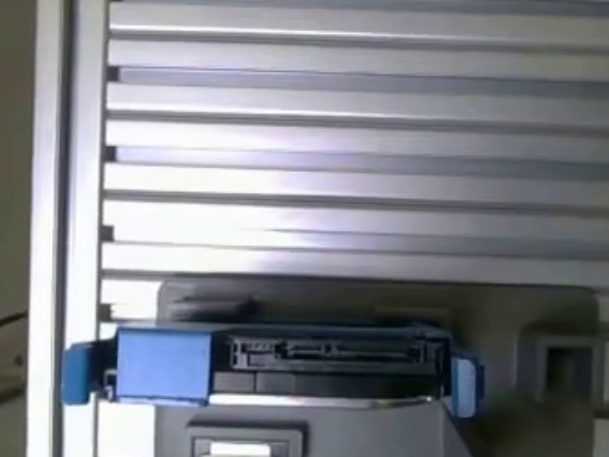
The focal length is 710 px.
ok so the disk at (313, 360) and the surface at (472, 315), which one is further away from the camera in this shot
The surface at (472, 315) sits farther back.
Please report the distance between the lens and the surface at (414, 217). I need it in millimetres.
Close to 353 mm.
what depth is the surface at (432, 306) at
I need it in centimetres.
It's 34.6 cm away.
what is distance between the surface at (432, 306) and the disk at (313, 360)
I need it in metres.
That's roughly 0.158 m.
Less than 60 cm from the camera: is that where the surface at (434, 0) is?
yes
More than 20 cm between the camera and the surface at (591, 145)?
yes
